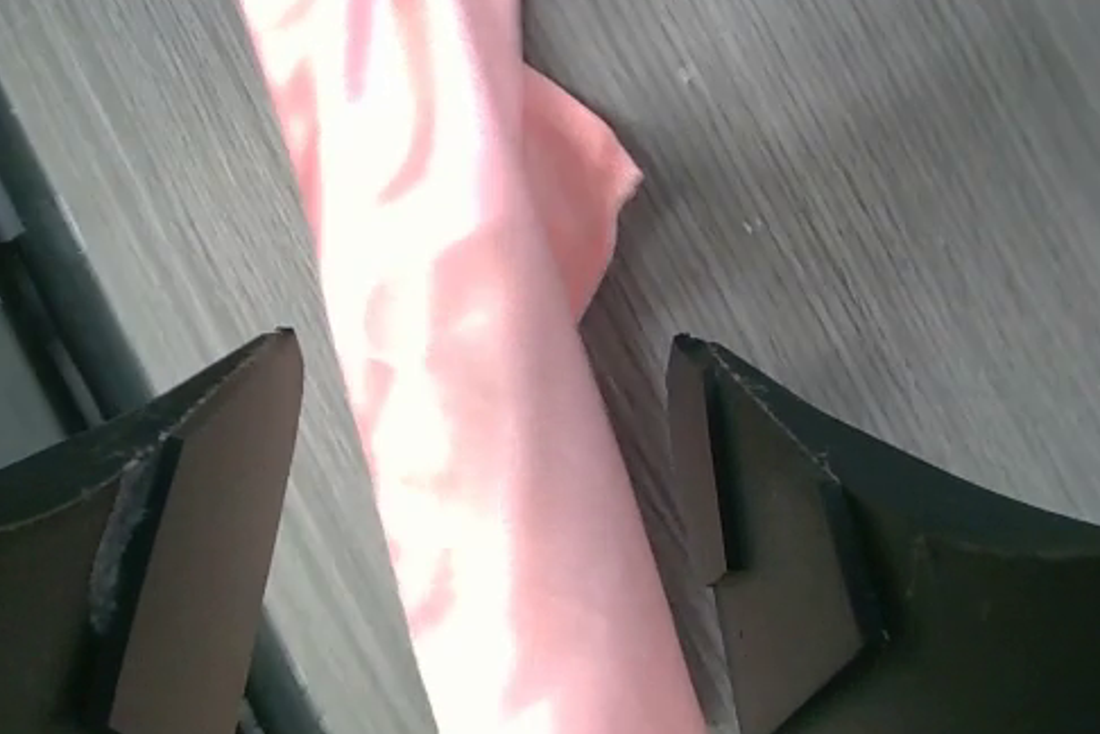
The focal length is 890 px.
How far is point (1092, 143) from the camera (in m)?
0.165
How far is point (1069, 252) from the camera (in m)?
0.169
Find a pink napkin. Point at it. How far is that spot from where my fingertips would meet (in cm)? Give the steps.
Where the fingertips would meet: at (484, 364), depth ≈ 14.9 cm
Pink napkin: at (465, 189), depth ≈ 17.9 cm
Ahead = object depth - fingertip depth = 17.9 - 14.9 = 3.0 cm
Right of the fingertips ≈ -0.4 cm
Down from the fingertips ≈ -3.2 cm
Straight-line distance = √(ahead² + right² + down²) = √(3.0² + (-0.4)² + (-3.2)²) = 4.4 cm
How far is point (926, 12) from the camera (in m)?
0.171
